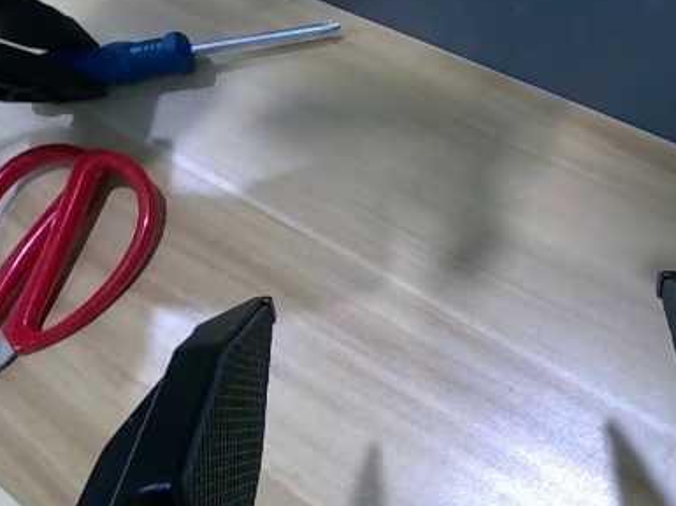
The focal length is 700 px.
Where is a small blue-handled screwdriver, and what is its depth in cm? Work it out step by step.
Pixel: (125, 62)
Opposite edges: (75, 71), (338, 24)
Span in pixels = sqrt((338 - 75)^2 + (71 - 24)^2) = 267 px
Real span: about 10.8 cm
Depth = focal length * real span / span in pixels = 700 * 10.8 / 267 = 28.3 cm
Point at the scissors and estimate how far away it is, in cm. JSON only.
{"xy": [0, 322], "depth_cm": 24.3}
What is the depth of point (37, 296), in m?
0.240
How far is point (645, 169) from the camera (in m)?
0.233
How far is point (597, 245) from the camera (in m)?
0.221
